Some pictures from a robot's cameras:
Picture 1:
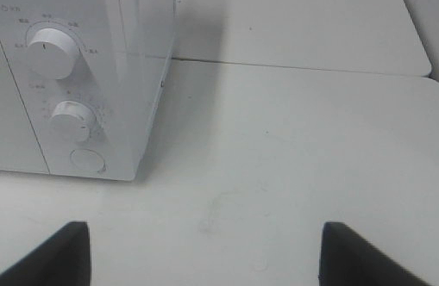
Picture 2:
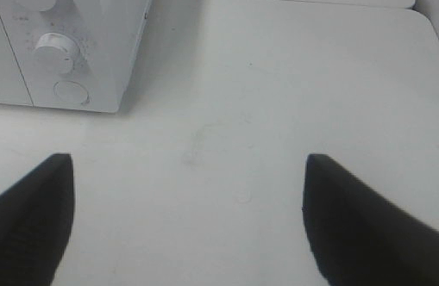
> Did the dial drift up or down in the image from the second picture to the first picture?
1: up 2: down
2: down
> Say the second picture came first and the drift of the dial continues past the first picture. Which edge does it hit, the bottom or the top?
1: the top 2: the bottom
2: the bottom
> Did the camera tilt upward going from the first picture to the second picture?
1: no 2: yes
1: no
